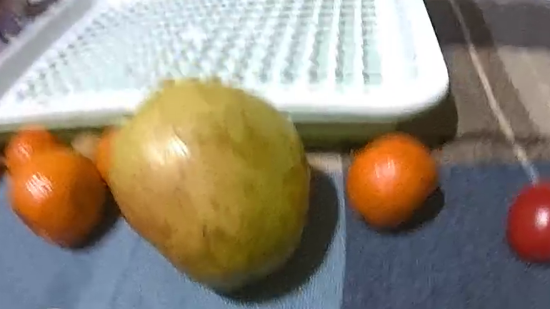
Give me the range from the camera to the small smooth red cherry tomato near (542, 223). Report lengths in millimeters. Tell me briefly. It's 138 millimeters away.
Could you tell me the width of the large yellow-green speckled pear-shaped fruit near (213, 180) in millimeters? Tell me briefly. Roughly 71 millimeters.
For this image, determine the depth of the large yellow-green speckled pear-shaped fruit near (213, 180). Report lengths in millimeters. Tell me briefly. I'd estimate 129 millimeters.
